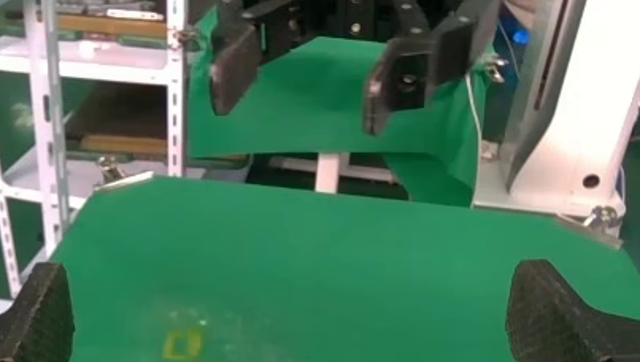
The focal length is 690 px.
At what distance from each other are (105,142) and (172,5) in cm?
43.2

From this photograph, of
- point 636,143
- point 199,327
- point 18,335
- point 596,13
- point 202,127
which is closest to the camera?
point 18,335

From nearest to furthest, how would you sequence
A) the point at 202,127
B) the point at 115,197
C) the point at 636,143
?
the point at 115,197, the point at 202,127, the point at 636,143

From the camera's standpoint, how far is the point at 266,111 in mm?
1343

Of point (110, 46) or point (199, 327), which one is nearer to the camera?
point (199, 327)

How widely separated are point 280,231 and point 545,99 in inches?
51.22

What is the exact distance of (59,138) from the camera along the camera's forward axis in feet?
2.230

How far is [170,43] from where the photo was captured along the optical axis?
4.446ft

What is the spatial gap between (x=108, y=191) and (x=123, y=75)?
70.5 cm

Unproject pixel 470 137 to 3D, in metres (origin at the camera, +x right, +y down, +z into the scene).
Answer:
(0.272, -0.078, 1.324)

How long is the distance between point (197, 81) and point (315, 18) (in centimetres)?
102.8

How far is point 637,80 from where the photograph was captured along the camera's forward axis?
177.5cm

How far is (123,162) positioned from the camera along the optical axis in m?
1.651

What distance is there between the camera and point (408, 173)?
1.462 metres

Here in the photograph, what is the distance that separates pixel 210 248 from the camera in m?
0.688

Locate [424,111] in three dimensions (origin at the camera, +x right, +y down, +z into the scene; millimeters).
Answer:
(192, -127, 1349)

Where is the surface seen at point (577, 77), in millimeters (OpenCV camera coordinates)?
(621, -250, 1798)

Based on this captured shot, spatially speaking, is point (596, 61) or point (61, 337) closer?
point (61, 337)

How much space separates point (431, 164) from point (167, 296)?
898mm

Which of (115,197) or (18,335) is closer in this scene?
(18,335)

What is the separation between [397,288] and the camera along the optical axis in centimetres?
66.8

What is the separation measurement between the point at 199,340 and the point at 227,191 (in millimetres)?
248

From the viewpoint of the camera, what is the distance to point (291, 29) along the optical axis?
32.2 cm
